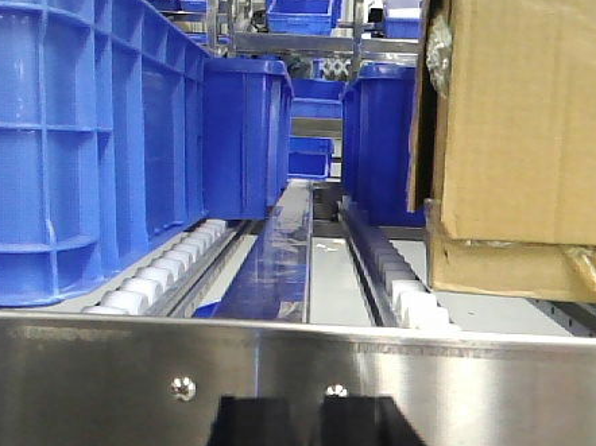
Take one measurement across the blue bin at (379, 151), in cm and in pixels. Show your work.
True size ≈ 17.5 cm
Opposite edges: (374, 65), (385, 224)
Size in the image = √((385 - 374)² + (224 - 65)²) = 159 px
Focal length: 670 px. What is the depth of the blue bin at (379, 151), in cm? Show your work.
Distance = focal length · true size / size in the image = 670 · 17.5 / 159 = 73.7 cm
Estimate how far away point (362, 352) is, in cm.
24.8
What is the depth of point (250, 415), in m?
0.103
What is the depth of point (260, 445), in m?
0.095
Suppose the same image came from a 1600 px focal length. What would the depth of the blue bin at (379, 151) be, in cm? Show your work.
Distance = focal length · true size / size in the image = 1600 · 17.5 / 159 = 176.1 cm
